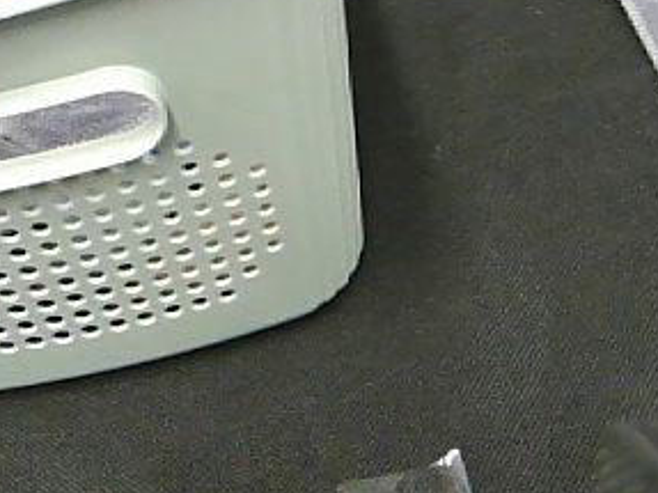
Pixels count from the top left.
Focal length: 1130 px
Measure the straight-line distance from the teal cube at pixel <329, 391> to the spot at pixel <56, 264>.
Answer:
No teal cube in view, so I can't say.
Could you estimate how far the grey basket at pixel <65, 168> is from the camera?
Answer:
The camera is 32.6 cm from the grey basket at pixel <65, 168>.
